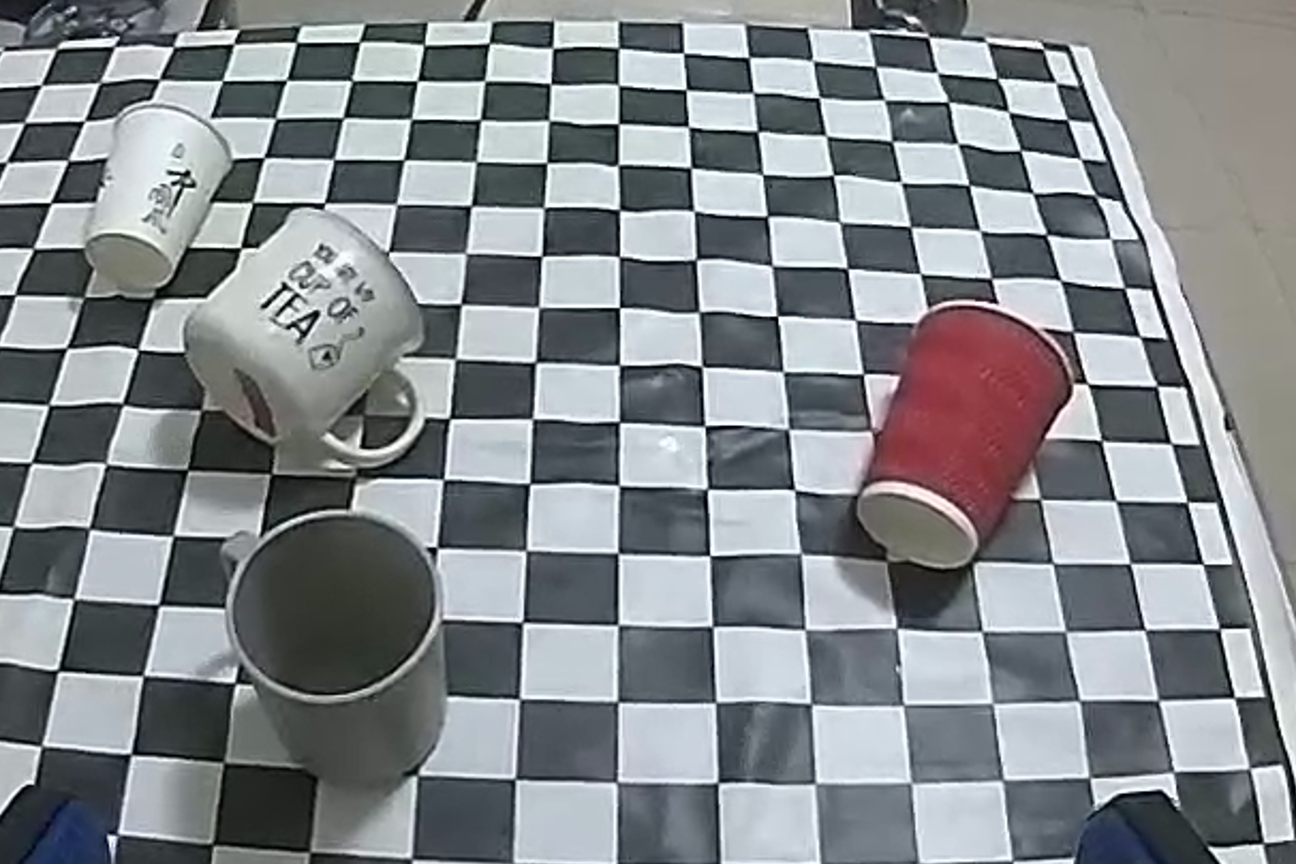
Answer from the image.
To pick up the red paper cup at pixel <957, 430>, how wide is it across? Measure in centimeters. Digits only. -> 8.0
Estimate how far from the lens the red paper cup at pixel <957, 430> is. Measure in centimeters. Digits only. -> 61.3
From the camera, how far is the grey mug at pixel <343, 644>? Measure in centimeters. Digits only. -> 55.7
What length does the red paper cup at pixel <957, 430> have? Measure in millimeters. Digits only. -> 135
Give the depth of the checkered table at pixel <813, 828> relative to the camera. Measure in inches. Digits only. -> 22.2
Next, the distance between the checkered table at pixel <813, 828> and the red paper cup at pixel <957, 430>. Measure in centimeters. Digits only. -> 19.8
